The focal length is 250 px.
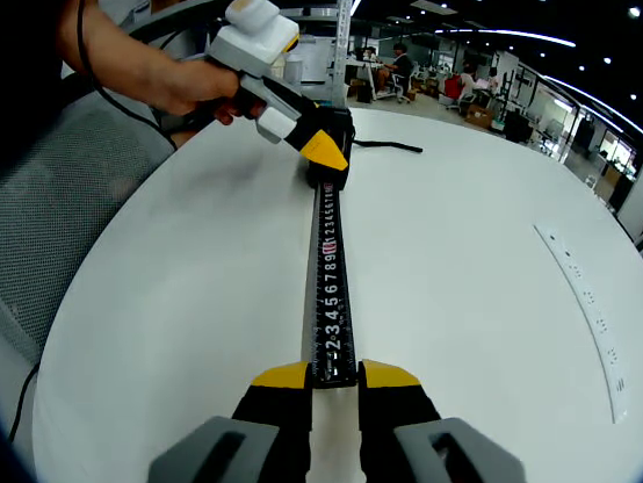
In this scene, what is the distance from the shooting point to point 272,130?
190mm

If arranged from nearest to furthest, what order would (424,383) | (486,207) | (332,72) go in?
(424,383) < (486,207) < (332,72)

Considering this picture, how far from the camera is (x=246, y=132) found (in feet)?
1.369

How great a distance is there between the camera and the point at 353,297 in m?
0.173

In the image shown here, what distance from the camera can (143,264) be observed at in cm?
18.8

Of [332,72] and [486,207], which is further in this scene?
[332,72]

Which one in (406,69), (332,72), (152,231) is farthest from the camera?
(406,69)

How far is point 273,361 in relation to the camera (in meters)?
0.138

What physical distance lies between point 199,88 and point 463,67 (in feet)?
20.428

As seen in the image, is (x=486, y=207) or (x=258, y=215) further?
(x=486, y=207)

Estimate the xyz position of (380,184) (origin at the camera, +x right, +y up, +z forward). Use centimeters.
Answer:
(7.1, 7.0, 28.7)

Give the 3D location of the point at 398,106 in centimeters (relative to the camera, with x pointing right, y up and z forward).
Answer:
(127.8, 232.4, 358.7)

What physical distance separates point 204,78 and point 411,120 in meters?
0.508

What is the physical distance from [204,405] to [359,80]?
4.634 m

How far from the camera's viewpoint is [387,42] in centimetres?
382.3

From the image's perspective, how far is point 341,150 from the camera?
246 millimetres

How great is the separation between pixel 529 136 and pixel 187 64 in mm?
5236

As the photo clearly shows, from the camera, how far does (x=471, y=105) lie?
3.409m

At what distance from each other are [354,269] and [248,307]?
0.086 m

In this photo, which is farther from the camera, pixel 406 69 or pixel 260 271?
pixel 406 69

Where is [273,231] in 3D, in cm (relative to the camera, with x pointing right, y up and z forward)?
(-4.4, 0.9, 22.1)

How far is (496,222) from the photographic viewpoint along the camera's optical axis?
245mm

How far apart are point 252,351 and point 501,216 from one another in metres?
0.317
